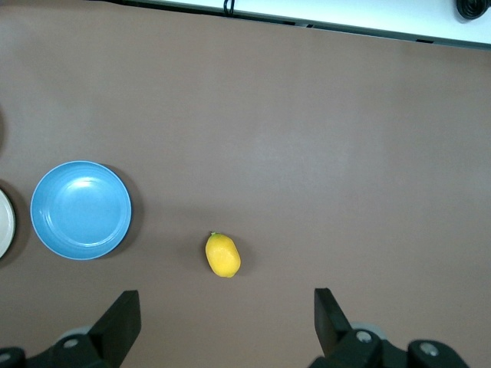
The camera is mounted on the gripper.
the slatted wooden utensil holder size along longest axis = not in frame
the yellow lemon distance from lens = 55.5 centimeters
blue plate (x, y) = (80, 209)
